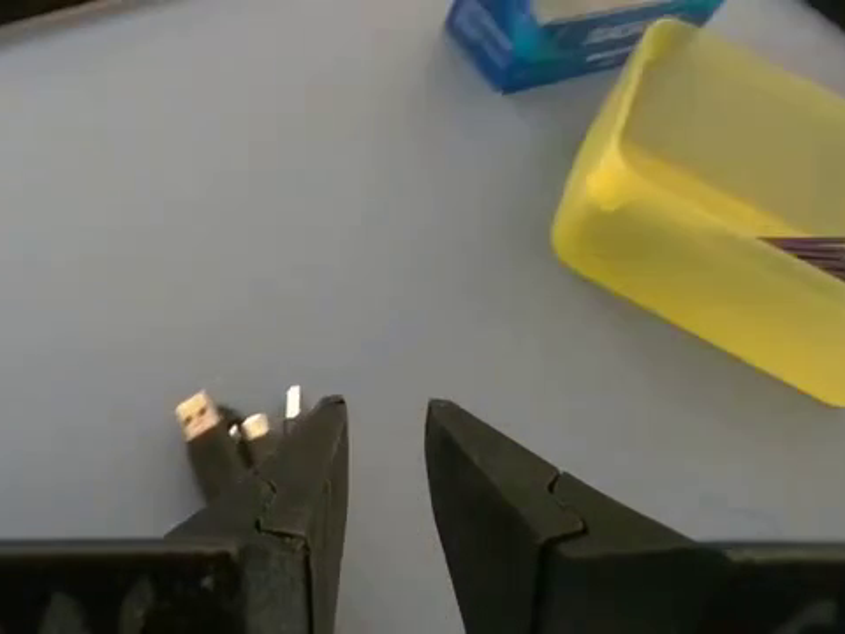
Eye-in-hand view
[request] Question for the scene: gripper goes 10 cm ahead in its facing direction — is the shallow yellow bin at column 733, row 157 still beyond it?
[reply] Yes.
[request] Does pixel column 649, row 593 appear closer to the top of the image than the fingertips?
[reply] No.
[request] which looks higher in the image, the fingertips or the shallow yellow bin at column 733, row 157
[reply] The shallow yellow bin at column 733, row 157.
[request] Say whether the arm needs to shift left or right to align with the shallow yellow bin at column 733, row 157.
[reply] Right.
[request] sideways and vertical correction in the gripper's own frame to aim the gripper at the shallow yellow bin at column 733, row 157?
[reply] 23.2 cm right; 3.2 cm up.
